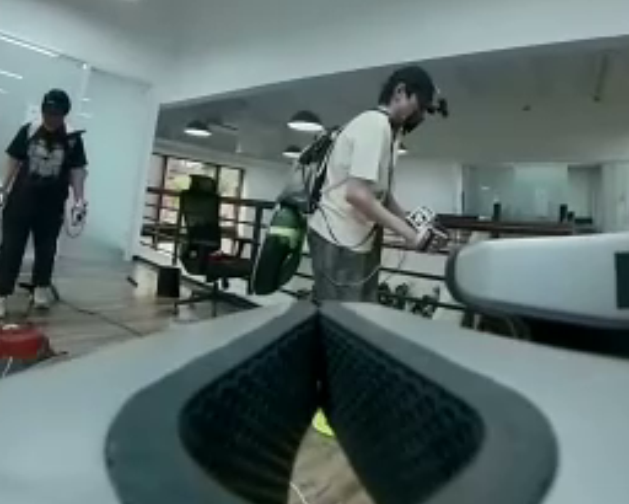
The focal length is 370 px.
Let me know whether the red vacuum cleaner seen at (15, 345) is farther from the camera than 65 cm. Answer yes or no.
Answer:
yes
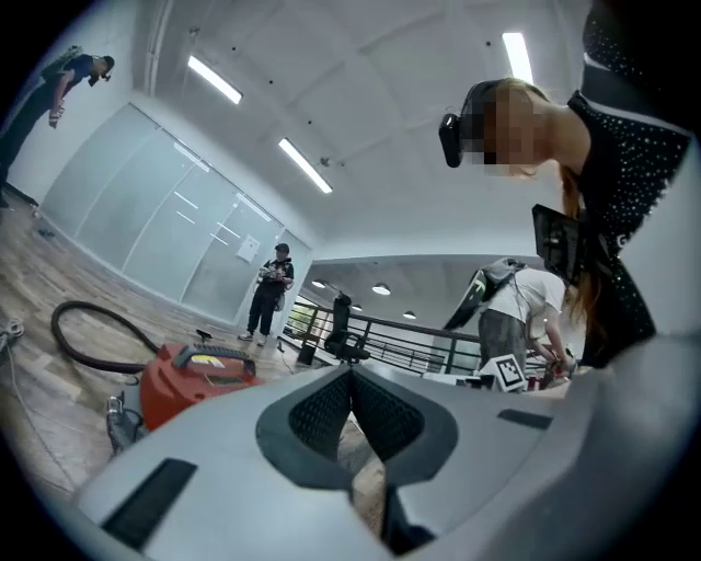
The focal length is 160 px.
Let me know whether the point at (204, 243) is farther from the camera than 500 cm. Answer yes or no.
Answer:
no
